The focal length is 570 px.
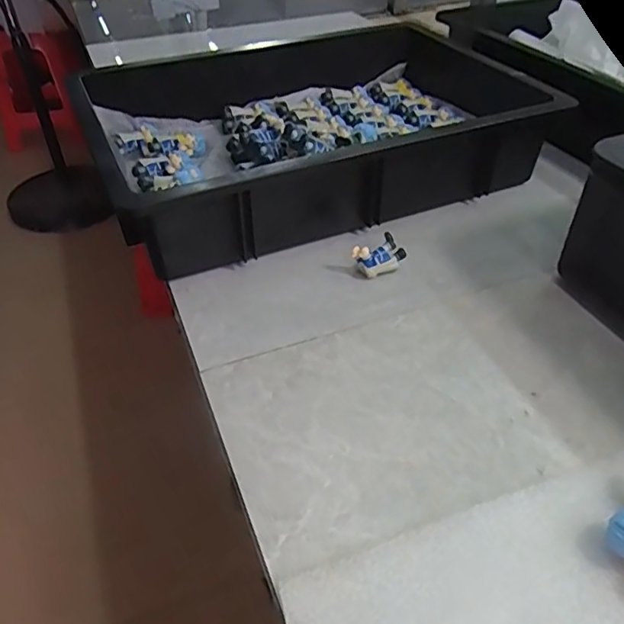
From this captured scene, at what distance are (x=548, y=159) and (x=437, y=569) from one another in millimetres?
516

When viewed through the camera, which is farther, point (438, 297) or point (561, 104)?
point (561, 104)

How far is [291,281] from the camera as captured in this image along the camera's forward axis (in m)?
0.51

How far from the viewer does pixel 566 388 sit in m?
0.41

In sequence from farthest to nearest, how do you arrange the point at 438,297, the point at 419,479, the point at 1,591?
the point at 1,591 > the point at 438,297 > the point at 419,479

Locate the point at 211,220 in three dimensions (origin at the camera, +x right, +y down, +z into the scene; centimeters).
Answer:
(-8.1, -7.4, 46.5)

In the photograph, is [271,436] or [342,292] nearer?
[271,436]

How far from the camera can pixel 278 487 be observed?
349 mm

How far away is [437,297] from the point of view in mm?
487

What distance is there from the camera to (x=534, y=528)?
324mm

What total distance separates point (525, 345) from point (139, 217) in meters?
0.31

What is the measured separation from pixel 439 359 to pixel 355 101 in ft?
1.42

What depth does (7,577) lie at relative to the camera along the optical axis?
1.68 metres

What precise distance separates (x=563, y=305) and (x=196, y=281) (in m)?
0.31

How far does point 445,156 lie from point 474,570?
1.208 ft

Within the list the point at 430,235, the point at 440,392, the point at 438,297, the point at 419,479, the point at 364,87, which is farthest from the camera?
the point at 364,87

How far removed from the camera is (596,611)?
0.29m

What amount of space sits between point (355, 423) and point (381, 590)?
11.2 cm

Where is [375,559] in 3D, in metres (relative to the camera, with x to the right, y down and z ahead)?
(0.035, 0.134, 0.311)

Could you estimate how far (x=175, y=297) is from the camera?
490 millimetres

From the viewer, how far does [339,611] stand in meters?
0.29

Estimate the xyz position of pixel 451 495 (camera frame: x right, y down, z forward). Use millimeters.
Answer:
(83, 109, 342)

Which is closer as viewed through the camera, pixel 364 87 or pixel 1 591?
pixel 364 87
